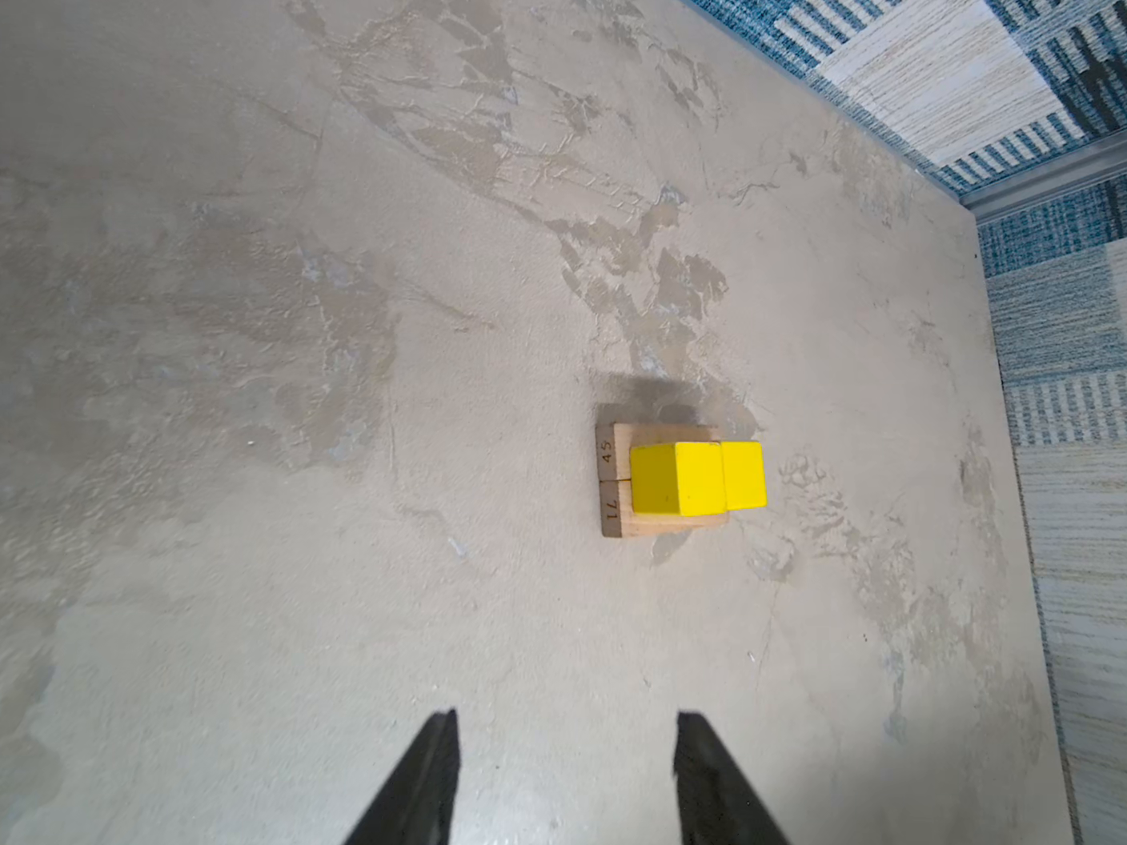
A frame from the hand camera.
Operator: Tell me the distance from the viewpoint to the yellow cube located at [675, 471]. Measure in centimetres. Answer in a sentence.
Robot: The z-distance from the camera to the yellow cube located at [675, 471] is 23.1 centimetres.
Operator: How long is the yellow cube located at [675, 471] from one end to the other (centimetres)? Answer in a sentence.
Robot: Based on the photo, the length of the yellow cube located at [675, 471] is estimated at 4.2 centimetres.
